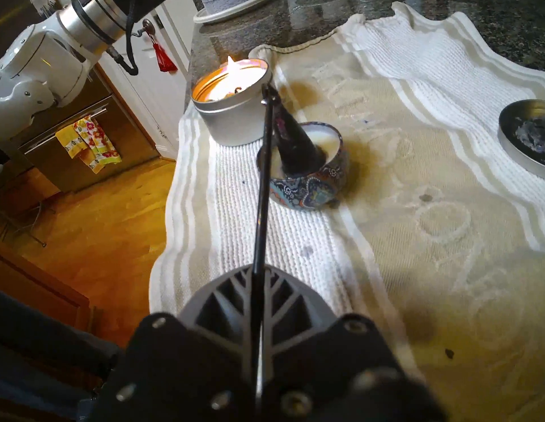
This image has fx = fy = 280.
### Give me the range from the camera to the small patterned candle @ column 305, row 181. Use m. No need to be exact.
Its depth is about 0.16 m.

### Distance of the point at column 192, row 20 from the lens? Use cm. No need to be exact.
90 cm, roughly.

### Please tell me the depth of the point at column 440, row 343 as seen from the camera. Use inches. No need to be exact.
5 in from the camera.

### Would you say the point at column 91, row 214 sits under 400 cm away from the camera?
yes

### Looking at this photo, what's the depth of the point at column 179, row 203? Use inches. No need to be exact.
Estimated at 9 in.

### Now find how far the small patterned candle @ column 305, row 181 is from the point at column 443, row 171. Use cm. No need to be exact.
They're about 10 cm apart.

